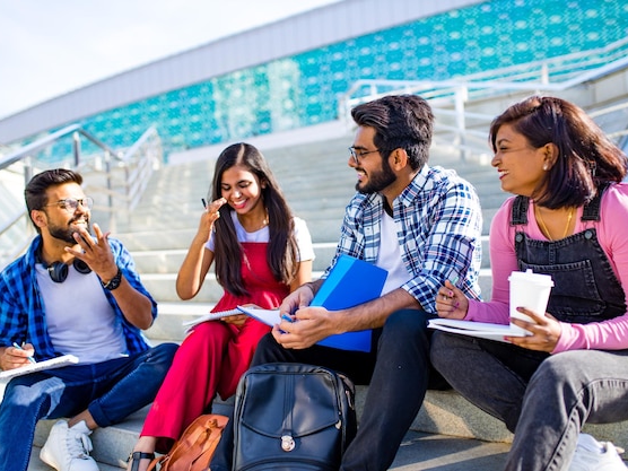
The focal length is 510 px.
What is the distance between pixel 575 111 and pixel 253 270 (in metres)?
1.42

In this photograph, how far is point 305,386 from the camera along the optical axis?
157cm

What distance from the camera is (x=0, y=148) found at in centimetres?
783

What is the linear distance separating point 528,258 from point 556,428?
603mm

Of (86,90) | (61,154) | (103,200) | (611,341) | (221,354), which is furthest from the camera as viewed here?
(86,90)

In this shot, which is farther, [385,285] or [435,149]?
[435,149]

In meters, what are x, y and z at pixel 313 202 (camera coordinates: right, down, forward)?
(-0.01, -0.31, 4.77)

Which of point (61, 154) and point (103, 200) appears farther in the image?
point (61, 154)

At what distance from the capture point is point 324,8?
47.2ft

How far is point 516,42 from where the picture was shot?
39.2ft

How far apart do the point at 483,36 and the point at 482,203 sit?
9841mm

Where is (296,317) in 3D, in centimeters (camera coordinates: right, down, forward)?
(-6, 27, 163)

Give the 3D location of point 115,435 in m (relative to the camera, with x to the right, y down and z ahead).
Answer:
(-0.80, 0.81, 2.02)

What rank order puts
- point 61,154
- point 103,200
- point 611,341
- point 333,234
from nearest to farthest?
point 611,341 < point 333,234 < point 103,200 < point 61,154

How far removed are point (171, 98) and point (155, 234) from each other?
518 inches

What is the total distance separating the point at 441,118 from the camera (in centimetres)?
874

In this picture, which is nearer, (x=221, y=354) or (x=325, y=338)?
(x=325, y=338)

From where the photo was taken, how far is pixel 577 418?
1192mm

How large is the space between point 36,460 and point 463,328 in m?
1.92

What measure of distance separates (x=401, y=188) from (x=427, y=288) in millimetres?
456

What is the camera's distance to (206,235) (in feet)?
7.36

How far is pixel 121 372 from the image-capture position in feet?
7.19

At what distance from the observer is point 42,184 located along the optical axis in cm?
223
